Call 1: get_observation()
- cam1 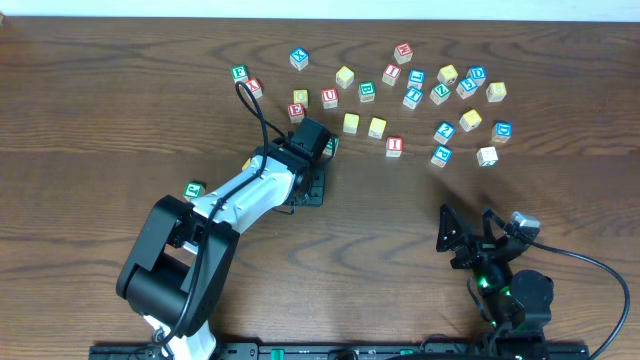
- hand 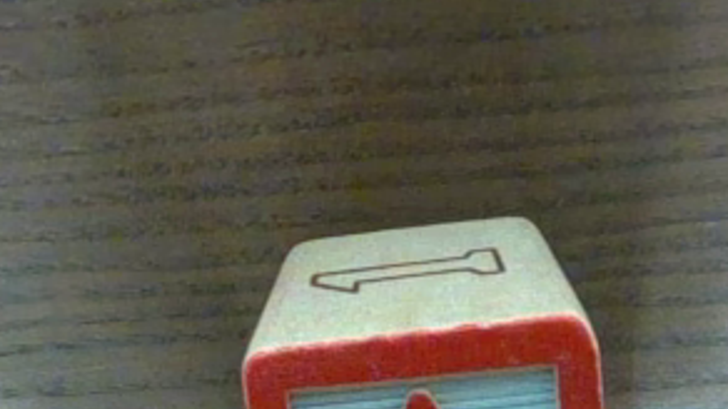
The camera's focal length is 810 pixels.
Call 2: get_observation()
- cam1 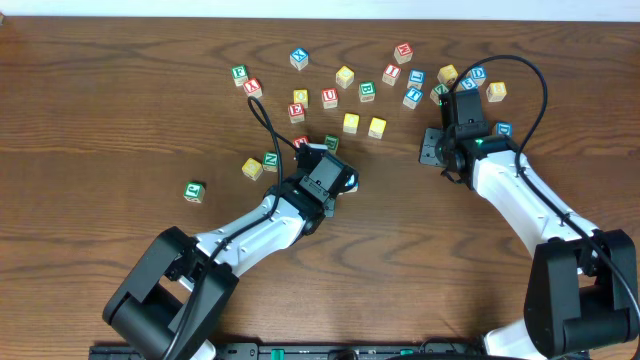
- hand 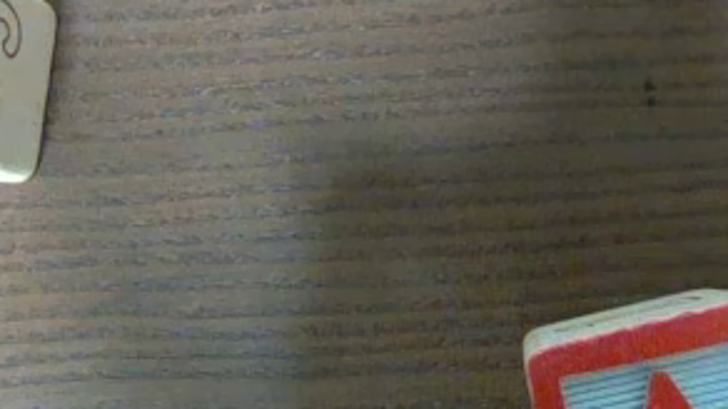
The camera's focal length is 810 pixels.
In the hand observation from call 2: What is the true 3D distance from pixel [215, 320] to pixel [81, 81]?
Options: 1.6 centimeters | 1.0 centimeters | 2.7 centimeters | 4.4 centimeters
4.4 centimeters
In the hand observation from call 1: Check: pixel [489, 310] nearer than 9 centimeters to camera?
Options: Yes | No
Yes
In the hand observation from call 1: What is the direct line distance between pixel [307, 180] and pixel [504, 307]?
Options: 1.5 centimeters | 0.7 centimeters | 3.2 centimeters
3.2 centimeters
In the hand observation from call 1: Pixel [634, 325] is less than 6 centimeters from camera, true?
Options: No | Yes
No
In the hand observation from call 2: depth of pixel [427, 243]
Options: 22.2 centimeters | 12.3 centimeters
12.3 centimeters
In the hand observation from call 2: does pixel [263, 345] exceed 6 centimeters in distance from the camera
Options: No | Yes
Yes
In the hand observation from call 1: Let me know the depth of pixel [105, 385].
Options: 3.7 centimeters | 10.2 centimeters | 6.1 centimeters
10.2 centimeters
